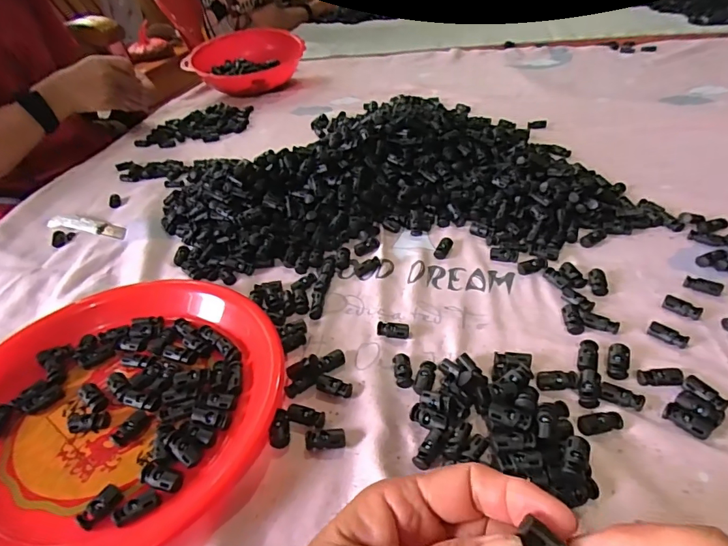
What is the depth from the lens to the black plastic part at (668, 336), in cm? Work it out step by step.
Opposite edges: (648, 326), (688, 344)
True span parallel to the image plane ≈ 3.5 cm
Span in pixels = sqrt((688 - 648)^2 + (344 - 326)^2) = 44 px
Focal length ≈ 460 px
Depth = focal length * true span / span in pixels = 460 * 3.5 / 44 = 36.6 cm
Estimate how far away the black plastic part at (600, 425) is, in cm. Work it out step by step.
Opposite edges: (577, 428), (622, 418)
True span parallel to the image plane ≈ 3.1 cm
Span in pixels = sqrt((622 - 577)^2 + (428 - 418)^2) = 46 px
Depth = focal length * true span / span in pixels = 460 * 3.1 / 46 = 31.0 cm
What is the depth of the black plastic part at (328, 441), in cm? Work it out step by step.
Opposite edges: (305, 440), (345, 438)
True span parallel to the image plane ≈ 2.8 cm
Span in pixels = sqrt((345 - 305)^2 + (440 - 438)^2) = 40 px
Depth = focal length * true span / span in pixels = 460 * 2.8 / 40 = 32.2 cm
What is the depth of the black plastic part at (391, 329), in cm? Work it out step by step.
Opposite edges: (376, 328), (410, 332)
True span parallel to the image plane ≈ 2.9 cm
Span in pixels = sqrt((410 - 376)^2 + (332 - 328)^2) = 34 px
Depth = focal length * true span / span in pixels = 460 * 2.9 / 34 = 39.2 cm
